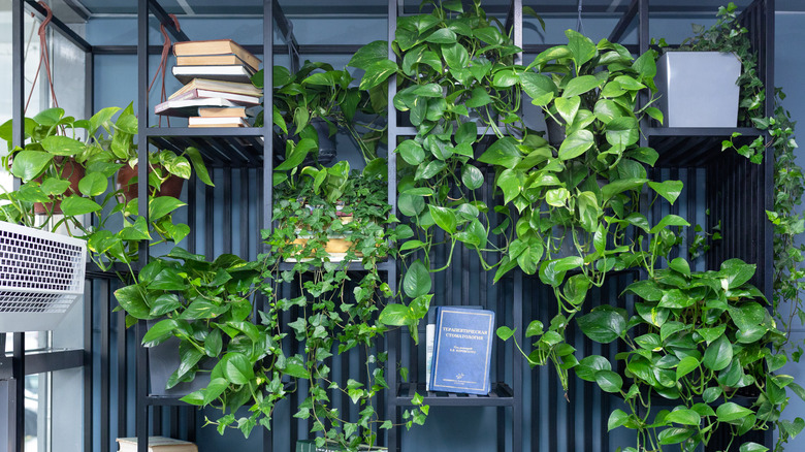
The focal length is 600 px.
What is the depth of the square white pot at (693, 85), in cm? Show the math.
Opposite edges: (656, 87), (739, 87)
Actual size ≈ 23.8 cm
Size in the image = 739 − 656 = 83 px
Depth = focal length × actual size ÷ size in the image = 600 × 23.8 ÷ 83 = 172.0 cm
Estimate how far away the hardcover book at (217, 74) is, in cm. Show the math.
Opposite edges: (173, 74), (253, 74)
Actual size ≈ 23.5 cm
Size in the image = 253 − 173 = 80 px
Depth = focal length × actual size ÷ size in the image = 600 × 23.5 ÷ 80 = 176.2 cm
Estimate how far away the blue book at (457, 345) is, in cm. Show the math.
Opposite edges: (466, 307), (459, 393)
Actual size ≈ 24.6 cm
Size in the image = √((466 − 459)² + (393 − 307)²) = 86 px
Depth = focal length × actual size ÷ size in the image = 600 × 24.6 ÷ 86 = 171.6 cm
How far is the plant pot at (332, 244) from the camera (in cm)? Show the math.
Opposite edges: (284, 260), (361, 253)
Actual size ≈ 22.3 cm
Size in the image = √((361 − 284)² + (260 − 253)²) = 77 px
Depth = focal length × actual size ÷ size in the image = 600 × 22.3 ÷ 77 = 173.8 cm
